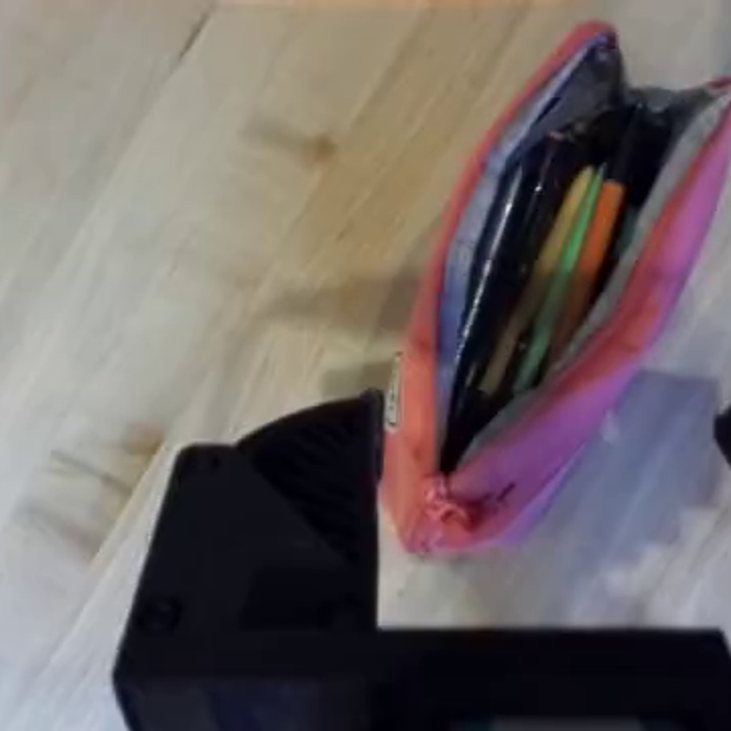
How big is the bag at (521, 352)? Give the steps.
Real size ≈ 21.5 cm
Endpoints: (439, 551), (632, 88)
Size in the image = √((632 − 439)² + (551 − 88)²) = 502 px
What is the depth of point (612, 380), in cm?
27.9
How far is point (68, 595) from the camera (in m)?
0.367
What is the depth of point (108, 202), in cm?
36.9
